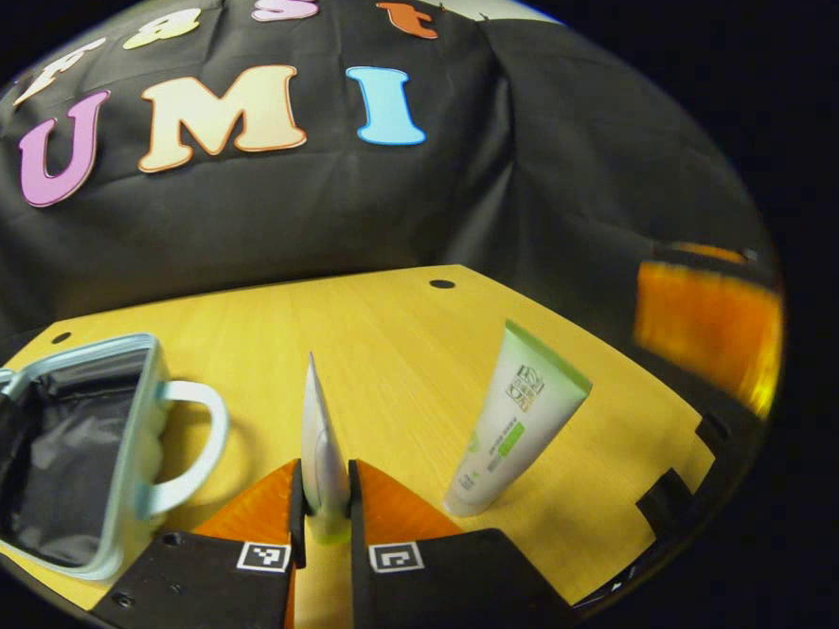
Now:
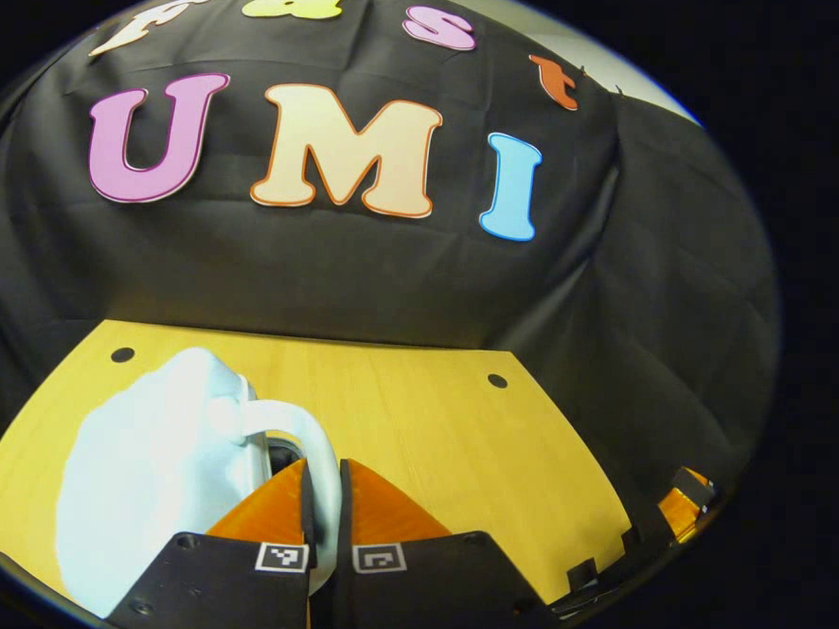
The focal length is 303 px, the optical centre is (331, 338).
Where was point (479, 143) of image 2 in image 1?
[338, 78]
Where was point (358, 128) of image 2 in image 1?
[220, 95]
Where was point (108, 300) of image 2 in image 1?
[54, 303]
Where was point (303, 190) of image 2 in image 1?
[182, 152]
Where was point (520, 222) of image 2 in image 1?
[404, 129]
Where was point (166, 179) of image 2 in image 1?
[74, 175]
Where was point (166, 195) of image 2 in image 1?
[76, 188]
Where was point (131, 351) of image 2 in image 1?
[68, 334]
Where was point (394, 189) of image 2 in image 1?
[263, 130]
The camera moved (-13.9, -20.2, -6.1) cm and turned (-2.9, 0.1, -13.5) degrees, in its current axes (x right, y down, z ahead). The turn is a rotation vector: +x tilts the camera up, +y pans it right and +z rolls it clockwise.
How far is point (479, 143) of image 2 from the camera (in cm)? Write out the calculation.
Match in image 1: (338, 78)
Lens distortion: too large to triangulate
Depth ≈ 44.7 cm
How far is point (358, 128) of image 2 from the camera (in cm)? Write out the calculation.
Match in image 1: (220, 95)
Lens distortion: too large to triangulate
Depth ≈ 42.3 cm
